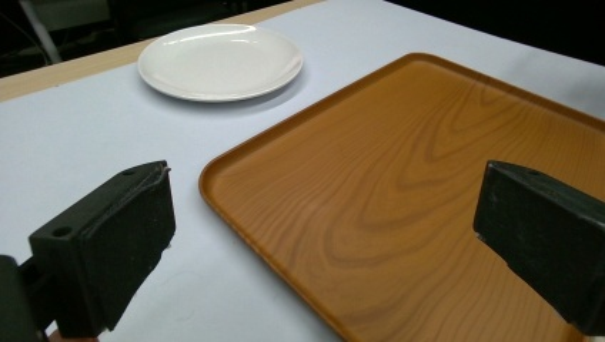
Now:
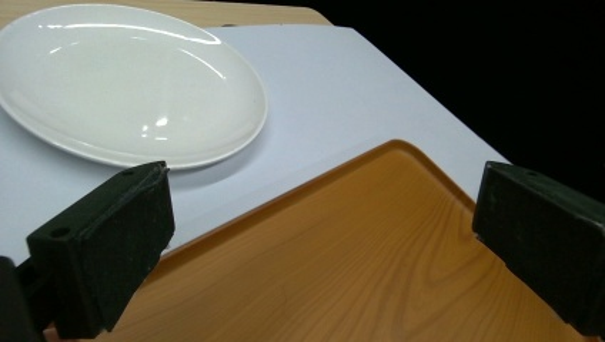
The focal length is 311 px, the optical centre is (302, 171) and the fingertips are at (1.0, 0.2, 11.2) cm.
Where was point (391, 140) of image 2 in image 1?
[407, 54]
